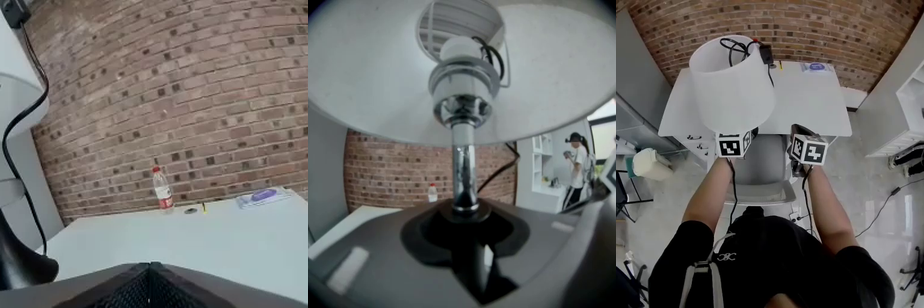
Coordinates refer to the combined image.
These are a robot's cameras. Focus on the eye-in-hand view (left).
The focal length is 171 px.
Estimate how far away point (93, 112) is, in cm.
97.5
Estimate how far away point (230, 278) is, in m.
0.357
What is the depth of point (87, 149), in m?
1.059
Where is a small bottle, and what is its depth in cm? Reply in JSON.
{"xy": [161, 187], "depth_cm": 75.0}
